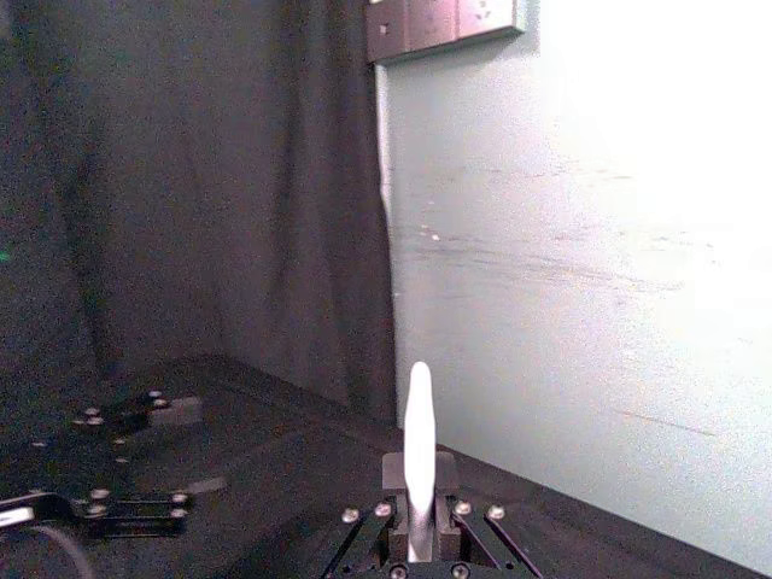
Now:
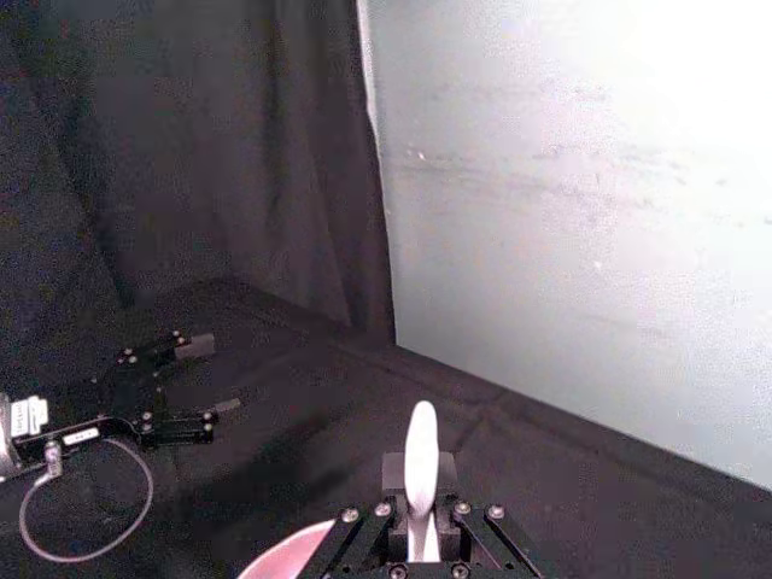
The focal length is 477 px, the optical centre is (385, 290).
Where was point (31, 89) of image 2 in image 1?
[44, 143]
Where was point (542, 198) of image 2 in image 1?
[563, 280]
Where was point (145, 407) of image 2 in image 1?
[99, 481]
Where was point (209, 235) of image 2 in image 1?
[206, 308]
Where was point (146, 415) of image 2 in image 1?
[98, 493]
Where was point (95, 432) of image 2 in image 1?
[27, 514]
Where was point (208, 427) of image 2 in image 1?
[178, 513]
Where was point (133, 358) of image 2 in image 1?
[95, 420]
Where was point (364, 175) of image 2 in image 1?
[374, 255]
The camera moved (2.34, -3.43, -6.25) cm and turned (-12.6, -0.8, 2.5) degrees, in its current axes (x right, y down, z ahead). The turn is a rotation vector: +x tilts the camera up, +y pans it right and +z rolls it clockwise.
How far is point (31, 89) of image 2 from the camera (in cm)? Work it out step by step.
Same point in image 1: (44, 143)
Lens distortion: small
Without the rotation = (44, 143) rotated by (12.6, 0.8, -2.5) degrees = (13, 37)
Disparity in y = 37 − 89 = -52 px
Pixels from centre = 37 − 290 = -253 px
Depth = (focal length × move down − pixels from centre × move ahead) / disparity = (477 × (-3.43) − (-253) × (-6.25)) / (-52) = (-1636.11 − 1581.25) / (-52) = -3217.36 / (-52) = 61.9 cm
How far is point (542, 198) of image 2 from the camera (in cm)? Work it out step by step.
Same point in image 1: (563, 280)
Lens distortion: small
Without the rotation = (563, 280) rotated by (12.6, 0.8, -2.5) degrees = (573, 164)
Disparity in y = 164 − 198 = -34 px
Pixels from centre = 164 − 290 = -126 px
Depth = (focal length × move down − pixels from centre × move ahead) / disparity = (477 × (-3.43) − (-126) × (-6.25)) / (-34) = (-1636.11 − 787.5) / (-34) = -2423.61 / (-34) = 71.3 cm
